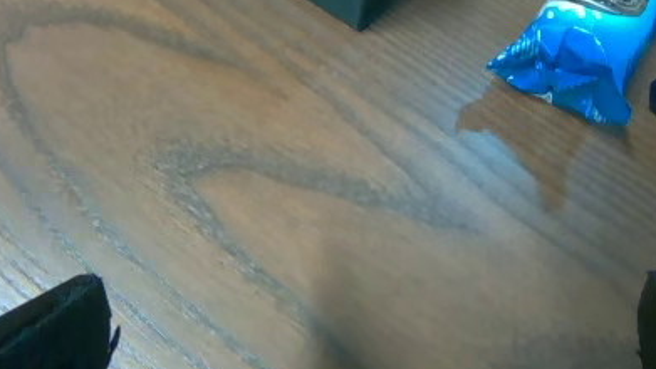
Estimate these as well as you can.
### Does dragging the blue Oreo pack rightward take it away from the middle of the image?
A: no B: yes
B

### Ignoring the half of the frame that the blue Oreo pack is in, which half remains to look at, right or left?
A: right B: left
B

